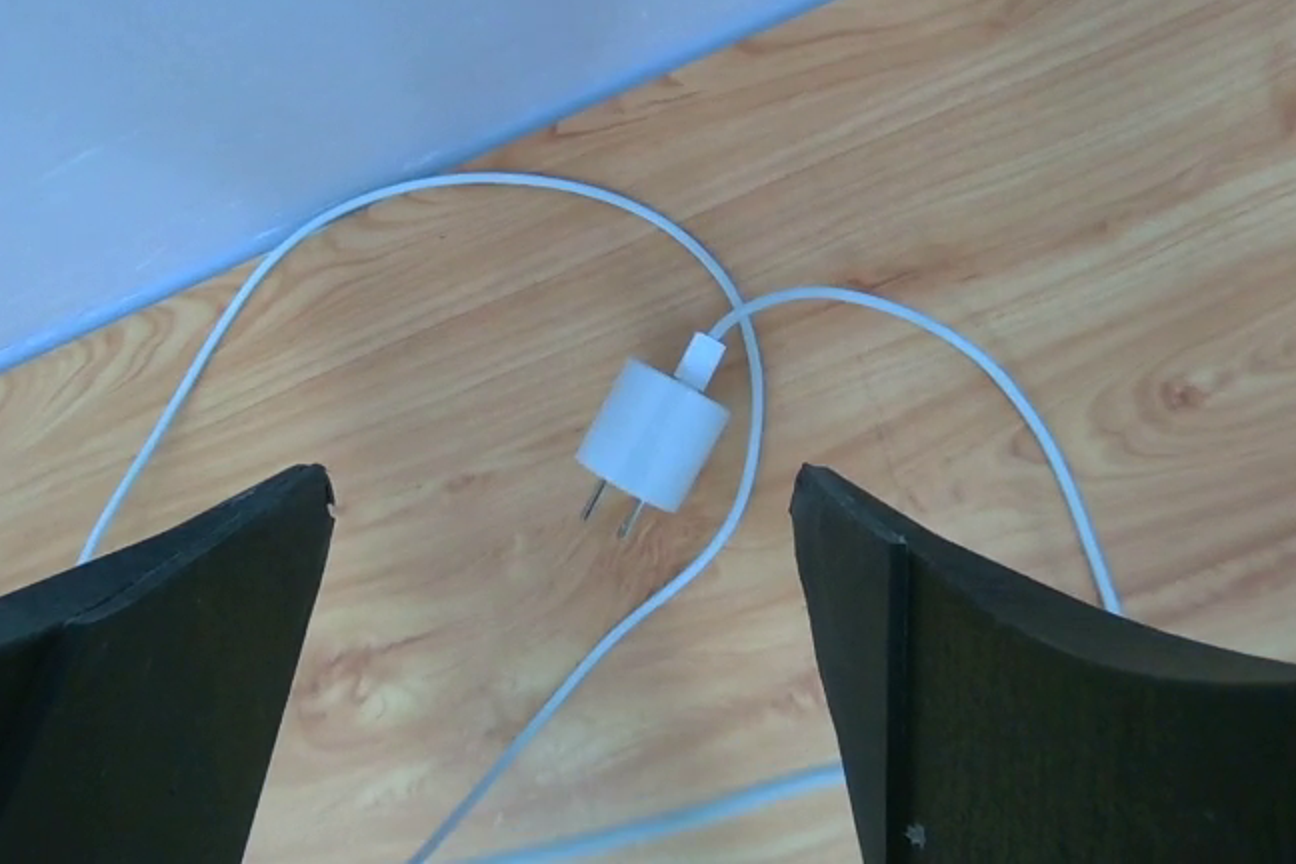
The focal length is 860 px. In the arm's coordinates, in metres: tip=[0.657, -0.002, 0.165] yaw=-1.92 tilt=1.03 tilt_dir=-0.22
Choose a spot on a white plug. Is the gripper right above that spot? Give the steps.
White plug: pixel (655, 429)
Where the gripper would land: (646, 497)
Error right in the picture ~ 0.004 m
Error up in the picture ~ 0.019 m
Picture right, in the arm's axes = (cos(yaw), sin(yaw)) = (cos(-1.92), sin(-1.92)) = (-0.342, -0.940)
Picture up, in the arm's axes = (-sin(yaw), cos(yaw)) = (0.940, -0.342)
Move = error right * picture right + error up * picture up = 0.004 * (-0.342, -0.940) + 0.019 * (0.940, -0.342) = (0.016, -0.010) m
Goal = tip + move = (0.657, -0.002) + (0.016, -0.010) = (0.673, -0.012) m
Length of the move = sqrt(0.016**2 + (-0.010)**2) = 0.019 m
Lined up (within 0.02 m)? 0.019 < 0.02, so yes
